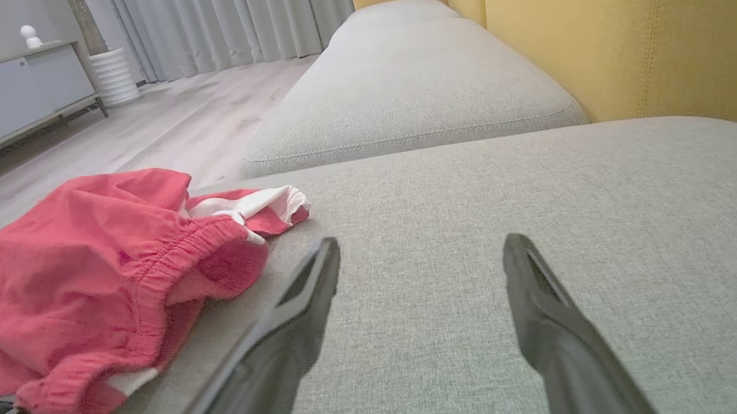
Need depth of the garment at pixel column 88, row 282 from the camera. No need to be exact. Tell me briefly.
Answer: Estimated at 9 in.
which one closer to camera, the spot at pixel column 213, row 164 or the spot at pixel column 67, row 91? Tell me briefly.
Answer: It's the spot at pixel column 213, row 164.
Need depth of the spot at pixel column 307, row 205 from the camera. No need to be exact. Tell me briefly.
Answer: The depth is 13 in.
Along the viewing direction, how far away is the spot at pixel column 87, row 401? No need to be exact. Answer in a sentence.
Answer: The camera is 7 in from the spot at pixel column 87, row 401.
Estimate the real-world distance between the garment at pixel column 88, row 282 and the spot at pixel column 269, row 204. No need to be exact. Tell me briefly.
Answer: About 5 in apart.
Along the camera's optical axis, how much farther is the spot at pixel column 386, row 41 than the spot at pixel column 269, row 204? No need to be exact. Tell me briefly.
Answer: Around 33 in, I think.
